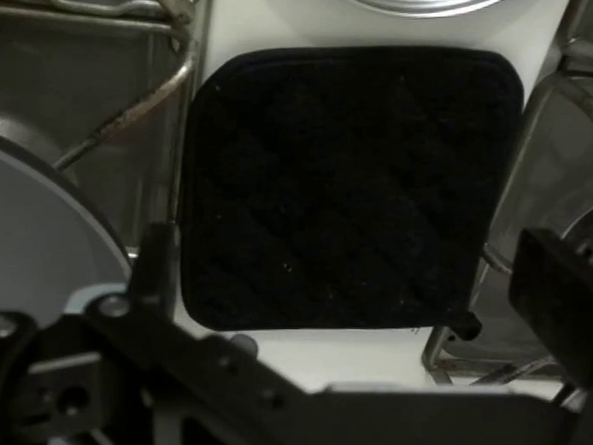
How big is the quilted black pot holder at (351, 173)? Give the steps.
True size ≈ 16.9 cm
Edges: (182, 188), (500, 188)
Apparent size = 500 - 182 = 318 px
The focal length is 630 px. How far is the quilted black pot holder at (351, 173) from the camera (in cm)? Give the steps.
Depth = focal length * true size / apparent size = 630 * 16.9 / 318 = 33.5 cm
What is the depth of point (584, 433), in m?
0.076
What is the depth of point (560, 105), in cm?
32.5
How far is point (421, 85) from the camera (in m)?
0.303
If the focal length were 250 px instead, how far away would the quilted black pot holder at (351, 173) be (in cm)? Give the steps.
Depth = focal length * true size / apparent size = 250 * 16.9 / 318 = 13.3 cm
